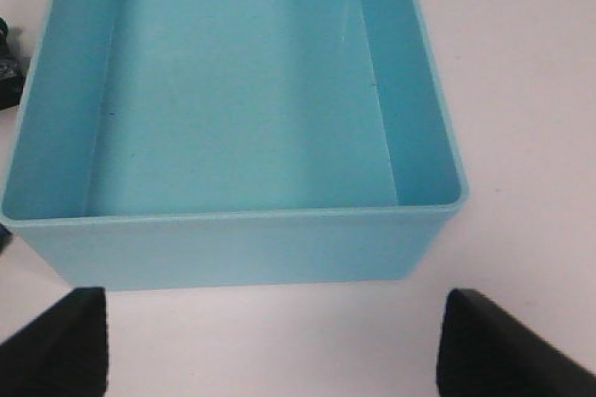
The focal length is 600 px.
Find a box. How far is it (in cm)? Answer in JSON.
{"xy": [233, 122], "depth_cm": 46.0}
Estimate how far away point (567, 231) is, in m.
0.418
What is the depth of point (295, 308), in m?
0.386
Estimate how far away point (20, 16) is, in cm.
53.1
